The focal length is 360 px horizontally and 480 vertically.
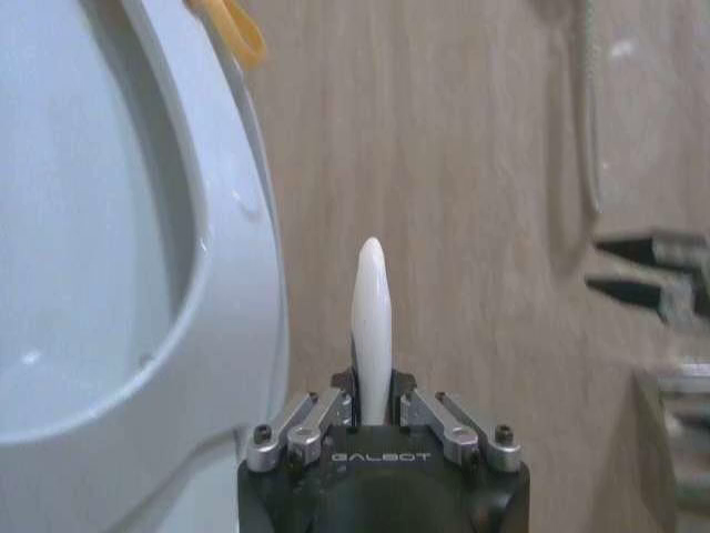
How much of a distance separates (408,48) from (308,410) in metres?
0.57

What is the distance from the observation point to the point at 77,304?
0.787 ft

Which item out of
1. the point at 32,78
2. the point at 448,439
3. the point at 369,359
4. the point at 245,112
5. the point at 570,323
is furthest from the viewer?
the point at 570,323

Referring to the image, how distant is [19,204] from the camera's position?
23.1 centimetres

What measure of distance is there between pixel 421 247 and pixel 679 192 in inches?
13.13

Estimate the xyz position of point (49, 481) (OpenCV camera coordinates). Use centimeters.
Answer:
(-14.9, 7.6, 17.6)

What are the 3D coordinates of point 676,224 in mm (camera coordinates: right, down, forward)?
(403, -45, 448)

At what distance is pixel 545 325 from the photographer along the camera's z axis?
49.6cm

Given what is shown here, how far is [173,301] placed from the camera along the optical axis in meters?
0.27

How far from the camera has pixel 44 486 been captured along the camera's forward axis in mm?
174

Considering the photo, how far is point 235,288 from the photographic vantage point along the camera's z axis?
0.29m

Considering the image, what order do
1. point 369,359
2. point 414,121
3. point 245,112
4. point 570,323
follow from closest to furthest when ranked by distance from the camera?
point 369,359, point 245,112, point 570,323, point 414,121

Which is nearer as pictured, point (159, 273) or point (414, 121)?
point (159, 273)

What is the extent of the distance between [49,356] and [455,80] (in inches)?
22.19

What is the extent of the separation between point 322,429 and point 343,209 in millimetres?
511

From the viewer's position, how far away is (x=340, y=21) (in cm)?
67.1

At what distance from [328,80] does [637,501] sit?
664 mm

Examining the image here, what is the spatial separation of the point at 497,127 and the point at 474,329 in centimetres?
23.1

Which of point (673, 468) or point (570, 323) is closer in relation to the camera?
point (673, 468)

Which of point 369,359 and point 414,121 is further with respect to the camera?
point 414,121

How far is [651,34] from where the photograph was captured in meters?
0.47

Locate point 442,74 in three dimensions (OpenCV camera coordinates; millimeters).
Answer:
(140, -240, 584)

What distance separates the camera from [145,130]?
288 millimetres
